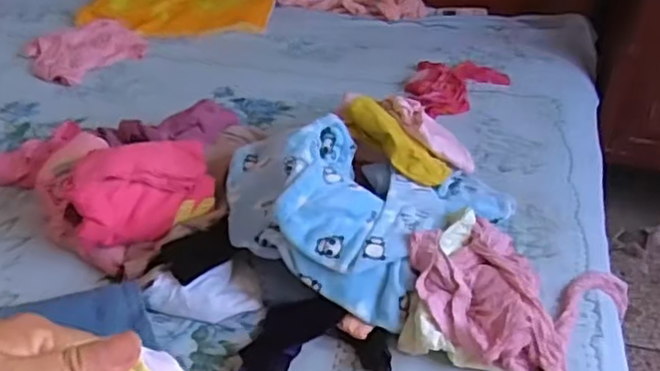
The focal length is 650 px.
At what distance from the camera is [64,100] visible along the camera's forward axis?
1753mm

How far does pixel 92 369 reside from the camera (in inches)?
10.37

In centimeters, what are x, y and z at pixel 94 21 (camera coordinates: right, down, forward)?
(-72.6, -50.5, 200.5)

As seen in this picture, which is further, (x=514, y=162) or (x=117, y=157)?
(x=514, y=162)

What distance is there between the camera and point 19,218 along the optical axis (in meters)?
1.316

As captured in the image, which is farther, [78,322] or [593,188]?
[593,188]

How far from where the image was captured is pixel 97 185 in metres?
1.166

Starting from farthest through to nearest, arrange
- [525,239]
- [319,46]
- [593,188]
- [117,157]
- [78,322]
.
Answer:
1. [319,46]
2. [593,188]
3. [525,239]
4. [117,157]
5. [78,322]

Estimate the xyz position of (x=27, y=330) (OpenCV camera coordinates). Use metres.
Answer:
(-0.125, 0.060, 0.269)

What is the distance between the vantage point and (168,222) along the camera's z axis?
1.200 metres

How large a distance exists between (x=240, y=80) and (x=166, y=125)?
1.718 ft

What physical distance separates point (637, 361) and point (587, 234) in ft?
2.113

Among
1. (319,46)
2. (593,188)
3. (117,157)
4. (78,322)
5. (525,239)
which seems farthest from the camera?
(319,46)

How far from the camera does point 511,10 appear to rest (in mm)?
2262

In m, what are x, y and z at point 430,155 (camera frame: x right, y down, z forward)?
(0.212, -0.064, 1.382)

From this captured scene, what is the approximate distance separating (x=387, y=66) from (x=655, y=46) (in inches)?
30.30

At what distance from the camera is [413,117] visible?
1396 millimetres

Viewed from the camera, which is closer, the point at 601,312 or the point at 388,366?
the point at 388,366

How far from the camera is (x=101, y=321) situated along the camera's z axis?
1040 millimetres

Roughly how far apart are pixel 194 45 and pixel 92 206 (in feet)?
3.202

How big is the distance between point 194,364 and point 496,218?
0.679 metres

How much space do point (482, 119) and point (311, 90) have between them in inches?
18.46

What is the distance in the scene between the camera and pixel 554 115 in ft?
5.752
